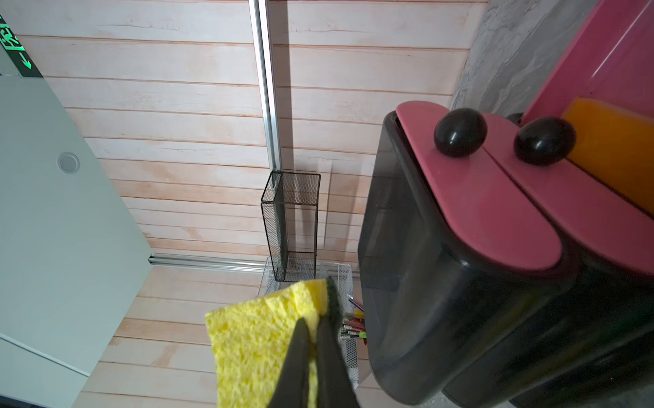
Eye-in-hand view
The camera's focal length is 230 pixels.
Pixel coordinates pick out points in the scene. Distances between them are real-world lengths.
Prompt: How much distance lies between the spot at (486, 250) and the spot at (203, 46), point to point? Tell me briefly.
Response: It's about 59.2 cm.

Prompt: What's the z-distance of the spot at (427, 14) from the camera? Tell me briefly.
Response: The spot at (427, 14) sits about 40.9 cm away.

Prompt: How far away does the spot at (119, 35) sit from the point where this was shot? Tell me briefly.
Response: Approximately 49.1 cm.

